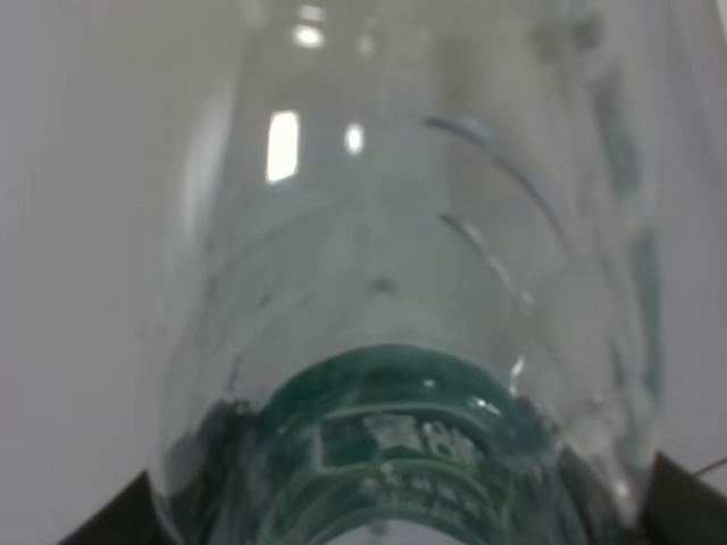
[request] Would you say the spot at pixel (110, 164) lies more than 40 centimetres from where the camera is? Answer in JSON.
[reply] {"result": false}
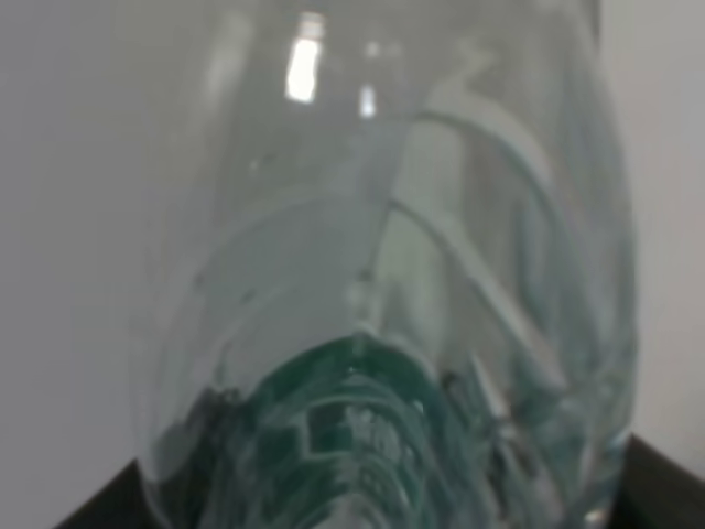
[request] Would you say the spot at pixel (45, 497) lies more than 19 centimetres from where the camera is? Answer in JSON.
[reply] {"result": true}
